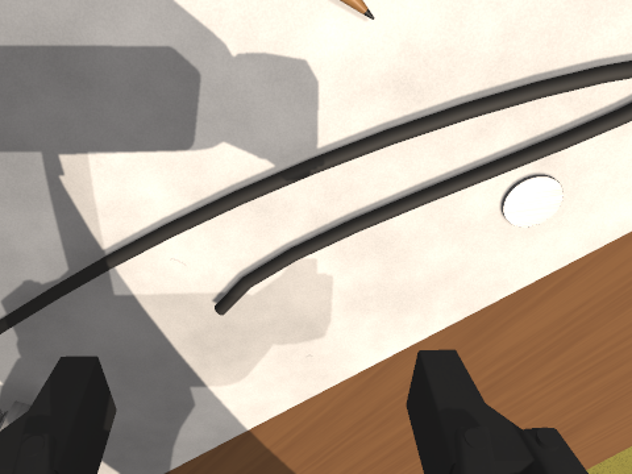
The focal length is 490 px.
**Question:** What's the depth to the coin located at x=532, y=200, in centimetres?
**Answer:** Its depth is about 21.2 cm.

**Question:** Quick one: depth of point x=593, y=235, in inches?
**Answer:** The depth is 9.0 in.

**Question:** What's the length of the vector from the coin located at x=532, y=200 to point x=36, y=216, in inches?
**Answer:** I get 8.2 in.

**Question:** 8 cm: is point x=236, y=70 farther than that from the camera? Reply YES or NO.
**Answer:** YES

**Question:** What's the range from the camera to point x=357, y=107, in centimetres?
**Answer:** 18.3 cm from the camera.

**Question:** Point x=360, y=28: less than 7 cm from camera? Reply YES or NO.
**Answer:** NO

